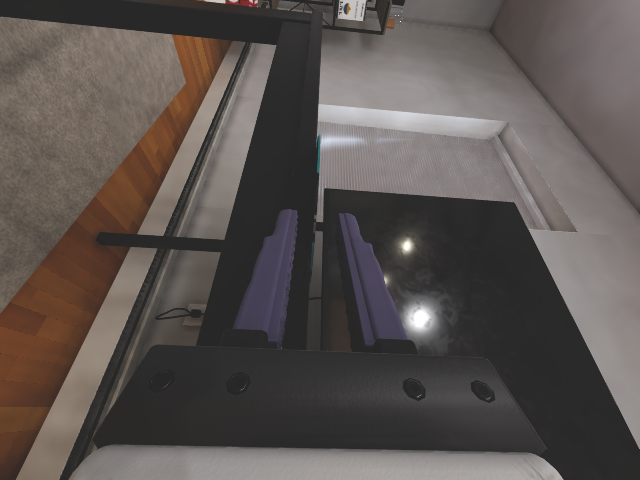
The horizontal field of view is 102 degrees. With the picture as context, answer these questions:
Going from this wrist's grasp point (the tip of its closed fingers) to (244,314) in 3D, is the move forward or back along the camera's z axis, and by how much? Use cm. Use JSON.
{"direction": "back", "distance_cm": 8.5}

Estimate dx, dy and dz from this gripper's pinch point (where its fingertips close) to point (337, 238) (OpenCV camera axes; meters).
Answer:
(0.013, 0.010, -0.009)

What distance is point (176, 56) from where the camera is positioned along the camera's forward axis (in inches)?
54.48

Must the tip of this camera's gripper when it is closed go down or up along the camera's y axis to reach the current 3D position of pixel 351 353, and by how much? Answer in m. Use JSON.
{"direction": "down", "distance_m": 0.038}

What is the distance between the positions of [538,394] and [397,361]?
74.9 centimetres

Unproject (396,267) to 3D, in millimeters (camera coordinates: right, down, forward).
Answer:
(209, 75, 710)

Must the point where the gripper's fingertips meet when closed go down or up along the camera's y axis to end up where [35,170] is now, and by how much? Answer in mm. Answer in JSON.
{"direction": "up", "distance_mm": 180}

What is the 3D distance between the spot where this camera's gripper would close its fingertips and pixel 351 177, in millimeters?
1560

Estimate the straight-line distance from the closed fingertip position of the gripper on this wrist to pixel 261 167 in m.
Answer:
0.084

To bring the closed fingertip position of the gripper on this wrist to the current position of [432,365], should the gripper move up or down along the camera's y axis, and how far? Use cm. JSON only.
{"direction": "down", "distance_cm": 4.0}

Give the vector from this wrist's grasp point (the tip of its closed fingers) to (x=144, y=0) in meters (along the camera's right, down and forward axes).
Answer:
(-0.257, -0.342, 0.214)

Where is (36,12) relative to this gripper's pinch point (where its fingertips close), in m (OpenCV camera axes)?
(-0.423, -0.330, 0.221)

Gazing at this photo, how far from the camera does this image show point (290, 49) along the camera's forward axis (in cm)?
34.0

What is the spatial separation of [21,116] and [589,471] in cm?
150.7

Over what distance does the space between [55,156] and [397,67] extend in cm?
244.4

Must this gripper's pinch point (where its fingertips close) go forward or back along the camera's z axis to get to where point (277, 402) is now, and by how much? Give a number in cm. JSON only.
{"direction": "back", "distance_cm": 11.7}

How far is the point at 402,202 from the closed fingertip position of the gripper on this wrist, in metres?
0.735

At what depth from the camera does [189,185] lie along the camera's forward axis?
1.341 meters

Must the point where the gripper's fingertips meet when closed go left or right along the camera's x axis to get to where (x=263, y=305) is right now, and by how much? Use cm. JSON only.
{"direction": "left", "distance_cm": 1.7}

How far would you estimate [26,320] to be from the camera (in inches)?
28.24
